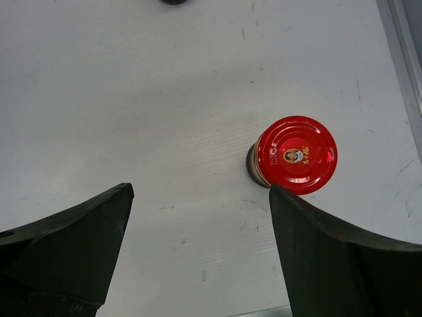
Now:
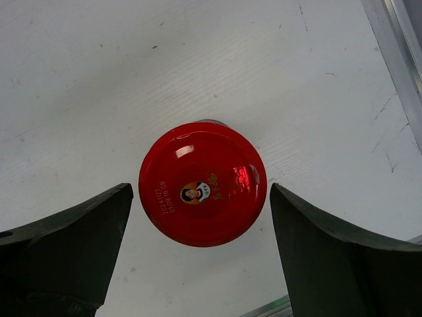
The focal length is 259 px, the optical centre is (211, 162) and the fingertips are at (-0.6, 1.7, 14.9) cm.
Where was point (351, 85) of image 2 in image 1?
[385, 143]
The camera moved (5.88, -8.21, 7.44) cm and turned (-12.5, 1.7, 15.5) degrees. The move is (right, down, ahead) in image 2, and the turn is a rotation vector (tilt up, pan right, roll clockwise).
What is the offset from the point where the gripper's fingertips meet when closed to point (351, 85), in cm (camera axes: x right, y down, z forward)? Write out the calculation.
Match in image 1: (385, 143)
Lens distortion: small
With the camera's turn undone = (385, 143) rotated by (12.5, -1.7, -15.5) degrees = (365, 38)
Shift in y = 38 - 85 = -47 px
Pixels from centre = 38 - 162 = -124 px
Depth = (focal length * move down - pixels from centre * move ahead) / shift = (259 * (-8.21) - (-124) * 7.44) / (-47) = (-2126.39 - (-922.56)) / (-47) = -1203.83 / (-47) = 25.6 cm
Right of the camera ≈ 14.0 cm
Down from the camera ≈ -7.7 cm
From the fingertips = (right, down, depth) - fingertips = (14.0, -7.7, 25.6) - (-0.6, 1.7, 14.9) = (14.6, -9.4, 10.7) cm
Between the fingers? no
